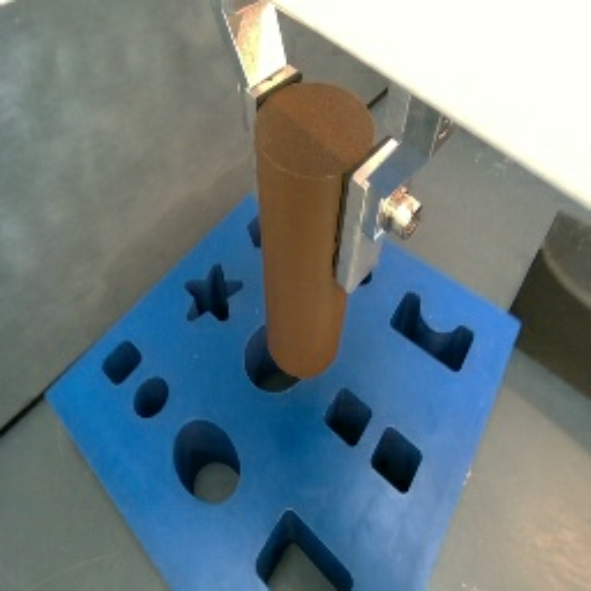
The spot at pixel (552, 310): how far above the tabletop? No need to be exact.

Its height is 42 millimetres.

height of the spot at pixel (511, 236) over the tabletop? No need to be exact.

Its height is 0 millimetres.

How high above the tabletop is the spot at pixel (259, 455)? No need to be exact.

It's 50 millimetres up.

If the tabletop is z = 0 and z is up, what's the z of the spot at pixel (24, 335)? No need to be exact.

It's 33 millimetres up.

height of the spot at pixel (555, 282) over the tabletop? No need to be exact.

Its height is 59 millimetres.

